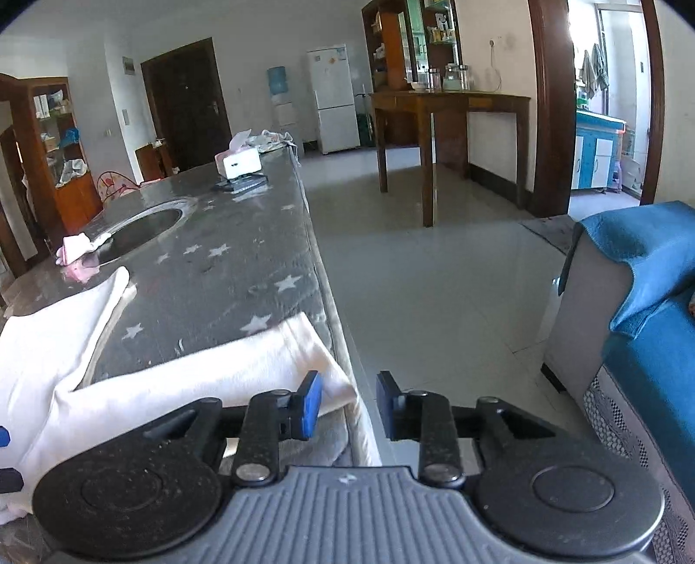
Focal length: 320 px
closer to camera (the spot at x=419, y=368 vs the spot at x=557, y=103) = The spot at x=419, y=368
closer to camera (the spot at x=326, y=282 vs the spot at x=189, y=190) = The spot at x=326, y=282
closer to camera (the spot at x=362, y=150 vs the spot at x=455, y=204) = The spot at x=455, y=204
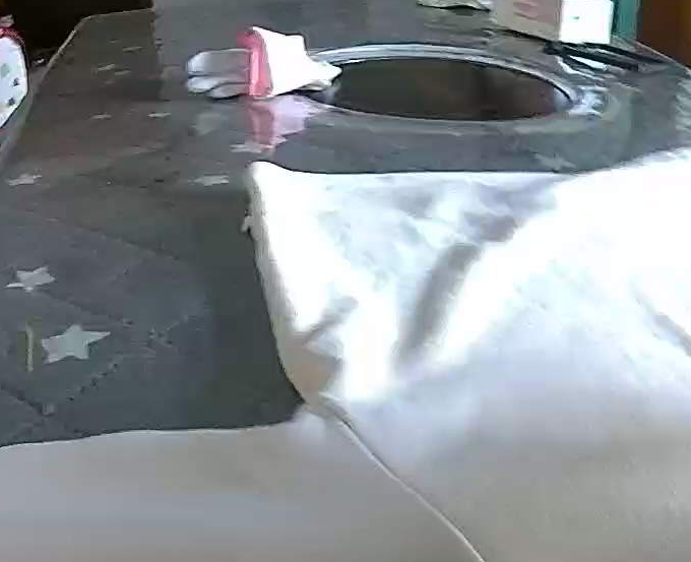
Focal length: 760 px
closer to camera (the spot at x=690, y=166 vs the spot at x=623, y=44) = The spot at x=690, y=166
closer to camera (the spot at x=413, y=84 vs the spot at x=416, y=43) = The spot at x=413, y=84
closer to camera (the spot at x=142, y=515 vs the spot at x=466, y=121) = The spot at x=142, y=515
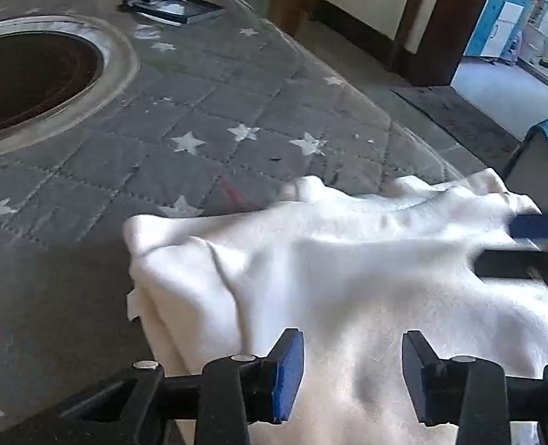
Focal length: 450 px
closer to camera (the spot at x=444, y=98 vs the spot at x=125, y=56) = The spot at x=125, y=56
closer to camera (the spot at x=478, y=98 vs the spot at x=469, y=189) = The spot at x=469, y=189
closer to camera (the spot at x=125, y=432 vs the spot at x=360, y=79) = The spot at x=125, y=432
